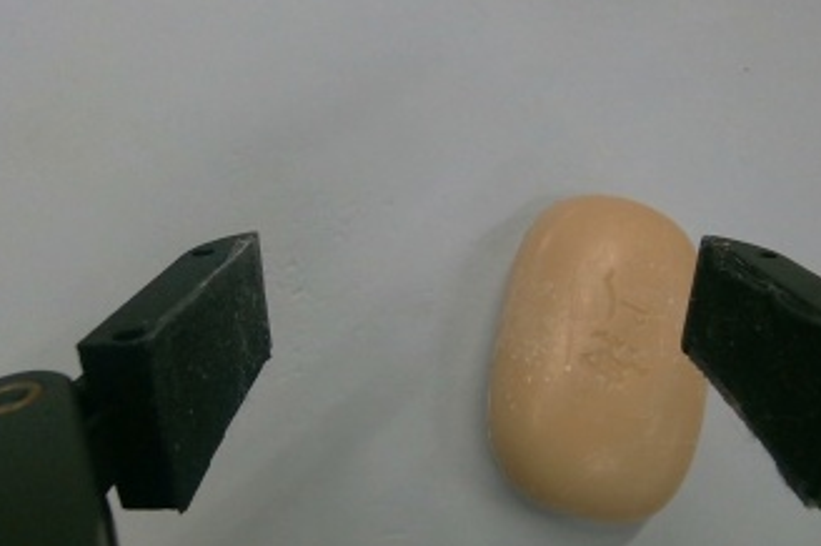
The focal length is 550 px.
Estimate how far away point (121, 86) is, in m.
0.188
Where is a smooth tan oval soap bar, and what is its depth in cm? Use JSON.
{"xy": [596, 412], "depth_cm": 13.3}
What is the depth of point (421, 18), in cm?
20.9
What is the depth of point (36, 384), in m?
0.069
